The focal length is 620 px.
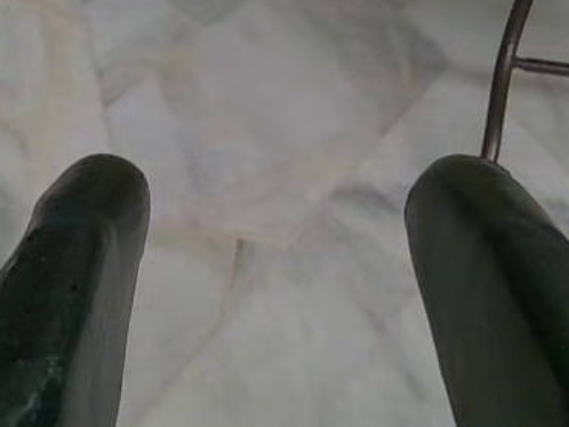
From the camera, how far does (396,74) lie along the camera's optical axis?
96.3 centimetres

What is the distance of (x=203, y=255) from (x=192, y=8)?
0.43 meters

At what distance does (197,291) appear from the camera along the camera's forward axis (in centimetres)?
76.6

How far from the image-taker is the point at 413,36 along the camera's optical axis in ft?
3.30

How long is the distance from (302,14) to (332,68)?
0.12 m

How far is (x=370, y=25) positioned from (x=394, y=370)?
54.9 cm

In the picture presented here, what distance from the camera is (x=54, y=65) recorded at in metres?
0.89

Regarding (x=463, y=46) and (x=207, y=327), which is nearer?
(x=207, y=327)

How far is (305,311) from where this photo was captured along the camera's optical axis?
2.536ft

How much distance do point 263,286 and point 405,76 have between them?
0.41 m

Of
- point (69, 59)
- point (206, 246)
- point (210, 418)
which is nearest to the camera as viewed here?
point (210, 418)

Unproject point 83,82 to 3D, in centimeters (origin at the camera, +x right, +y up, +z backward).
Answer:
(-29.8, 19.4, -88.4)

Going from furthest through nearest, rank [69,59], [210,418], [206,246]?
1. [69,59]
2. [206,246]
3. [210,418]

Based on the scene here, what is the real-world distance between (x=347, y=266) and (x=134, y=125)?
0.35 m

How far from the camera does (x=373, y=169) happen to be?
0.88 metres

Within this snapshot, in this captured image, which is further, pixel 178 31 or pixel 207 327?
pixel 178 31

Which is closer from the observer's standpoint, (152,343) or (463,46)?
(152,343)

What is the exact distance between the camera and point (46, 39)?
35.81 inches

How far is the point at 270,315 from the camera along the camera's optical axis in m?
0.76

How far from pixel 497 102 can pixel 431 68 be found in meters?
0.20

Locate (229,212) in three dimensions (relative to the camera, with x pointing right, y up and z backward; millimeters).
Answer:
(-74, 1, -820)

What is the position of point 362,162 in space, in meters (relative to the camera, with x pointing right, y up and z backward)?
(0.109, 0.073, -0.885)

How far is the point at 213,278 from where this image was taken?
77.6 centimetres
